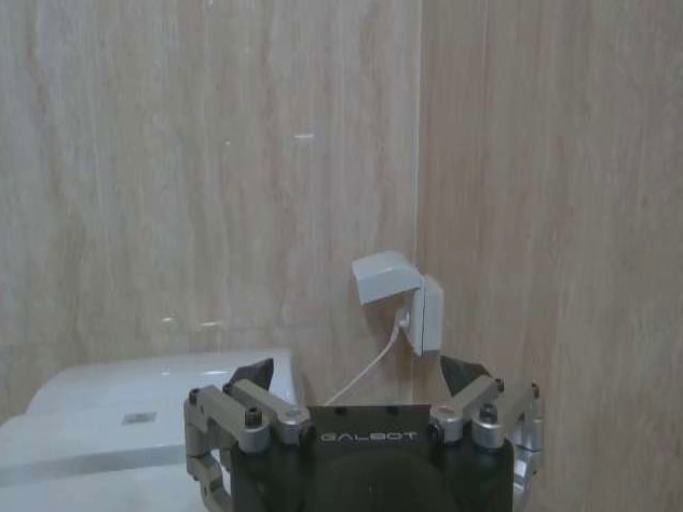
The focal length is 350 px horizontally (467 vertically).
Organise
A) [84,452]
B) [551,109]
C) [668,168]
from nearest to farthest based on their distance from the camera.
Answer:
1. [668,168]
2. [551,109]
3. [84,452]

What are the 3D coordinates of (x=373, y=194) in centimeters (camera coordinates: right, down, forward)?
(6.8, -9.6, 73.3)

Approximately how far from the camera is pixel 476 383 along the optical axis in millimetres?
162

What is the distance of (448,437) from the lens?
13.7 centimetres

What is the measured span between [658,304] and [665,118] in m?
0.107

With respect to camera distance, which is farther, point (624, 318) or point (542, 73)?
point (542, 73)

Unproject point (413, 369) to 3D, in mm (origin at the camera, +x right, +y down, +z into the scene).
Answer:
(161, 188, 777)

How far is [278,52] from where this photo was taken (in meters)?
0.672

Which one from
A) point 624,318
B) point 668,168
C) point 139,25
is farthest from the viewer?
point 139,25

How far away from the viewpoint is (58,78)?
0.637 m

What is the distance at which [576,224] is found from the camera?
1.124 ft

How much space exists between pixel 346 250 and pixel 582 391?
18.76 inches

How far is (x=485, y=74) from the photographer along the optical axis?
0.494m

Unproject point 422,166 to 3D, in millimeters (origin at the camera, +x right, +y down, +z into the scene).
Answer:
(164, -137, 712)

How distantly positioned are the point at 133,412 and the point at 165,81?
441mm

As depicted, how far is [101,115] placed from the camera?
2.137 ft

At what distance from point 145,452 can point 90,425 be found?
9.9cm

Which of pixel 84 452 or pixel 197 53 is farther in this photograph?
pixel 197 53

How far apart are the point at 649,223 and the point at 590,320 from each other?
0.280ft

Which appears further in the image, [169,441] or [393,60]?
[393,60]

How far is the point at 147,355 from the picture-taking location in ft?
2.370

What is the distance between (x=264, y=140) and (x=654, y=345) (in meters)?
0.619

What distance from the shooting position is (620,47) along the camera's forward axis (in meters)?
0.297
